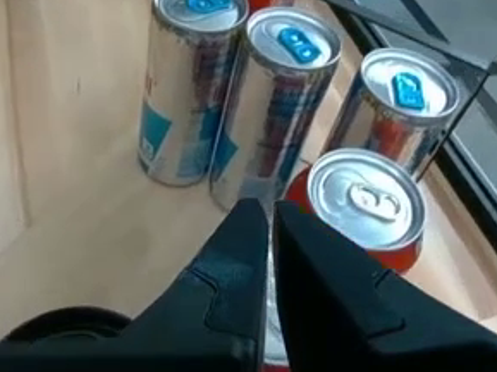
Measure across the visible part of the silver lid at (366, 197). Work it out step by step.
Actual span ≈ 5.5 cm
Edges: (315, 163), (421, 233)
Apparent span = √((421 - 315)² + (233 - 163)²) = 127 px
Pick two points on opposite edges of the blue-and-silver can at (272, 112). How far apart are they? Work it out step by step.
Actual span ≈ 4.7 cm
Edges: (230, 99), (310, 124)
Apparent span = √((310 - 230)² + (124 - 99)²) = 84 px
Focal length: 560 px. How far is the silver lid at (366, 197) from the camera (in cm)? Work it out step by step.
Depth = focal length × actual span / apparent span = 560 × 5.5 / 127 = 24.3 cm
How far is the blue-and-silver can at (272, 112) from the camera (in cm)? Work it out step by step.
Depth = focal length × actual span / apparent span = 560 × 4.7 / 84 = 31.3 cm
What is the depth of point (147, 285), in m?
0.333
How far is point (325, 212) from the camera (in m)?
0.238
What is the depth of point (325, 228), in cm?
9.1
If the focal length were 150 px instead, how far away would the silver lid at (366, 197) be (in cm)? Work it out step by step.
Depth = focal length × actual span / apparent span = 150 × 5.5 / 127 = 6.5 cm
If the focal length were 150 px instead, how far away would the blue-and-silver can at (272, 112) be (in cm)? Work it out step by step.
Depth = focal length × actual span / apparent span = 150 × 4.7 / 84 = 8.4 cm
